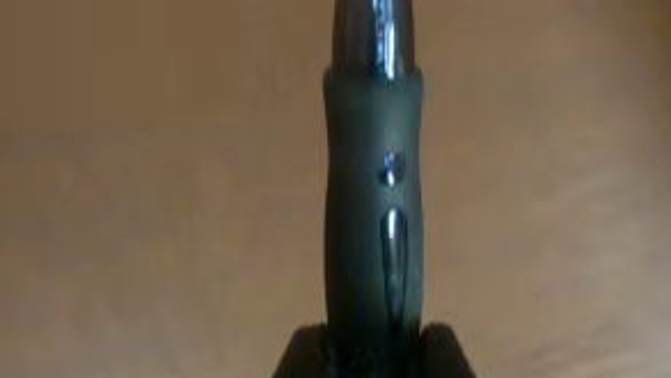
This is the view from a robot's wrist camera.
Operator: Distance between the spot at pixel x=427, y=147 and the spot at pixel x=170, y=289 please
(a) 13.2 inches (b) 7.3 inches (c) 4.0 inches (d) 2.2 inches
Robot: c
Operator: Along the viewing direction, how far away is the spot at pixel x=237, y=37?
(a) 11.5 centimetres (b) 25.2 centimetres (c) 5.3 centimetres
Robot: b
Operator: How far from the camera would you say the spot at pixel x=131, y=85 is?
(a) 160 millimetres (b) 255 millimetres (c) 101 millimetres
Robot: b
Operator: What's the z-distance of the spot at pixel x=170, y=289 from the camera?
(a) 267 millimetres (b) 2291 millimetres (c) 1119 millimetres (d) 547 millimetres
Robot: a
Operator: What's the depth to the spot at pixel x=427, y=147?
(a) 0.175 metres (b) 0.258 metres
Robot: b
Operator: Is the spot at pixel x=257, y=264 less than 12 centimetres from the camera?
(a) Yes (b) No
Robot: b
